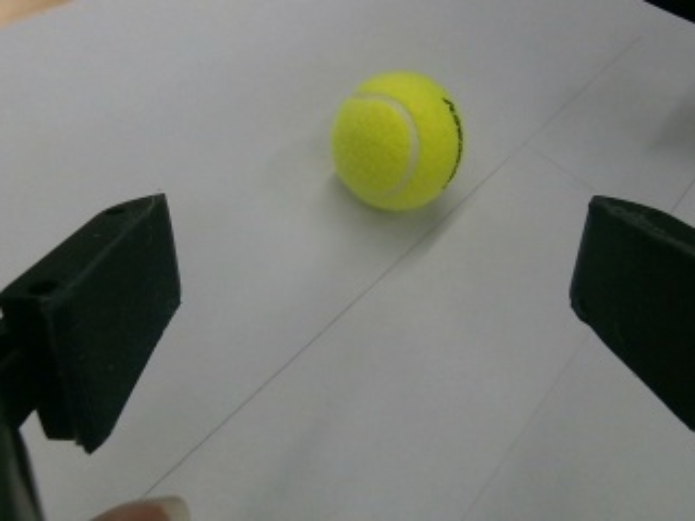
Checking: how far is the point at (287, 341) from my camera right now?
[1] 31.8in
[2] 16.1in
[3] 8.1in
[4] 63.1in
[3]
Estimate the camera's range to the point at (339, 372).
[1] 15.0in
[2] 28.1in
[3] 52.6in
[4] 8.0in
[4]
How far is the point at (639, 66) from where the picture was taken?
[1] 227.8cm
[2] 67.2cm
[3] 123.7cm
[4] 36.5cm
[4]
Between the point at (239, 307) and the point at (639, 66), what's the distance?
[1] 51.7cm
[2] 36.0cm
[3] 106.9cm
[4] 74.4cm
[2]
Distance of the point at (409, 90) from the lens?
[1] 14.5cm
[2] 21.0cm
[2]
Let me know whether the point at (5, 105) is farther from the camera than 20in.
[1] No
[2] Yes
[1]
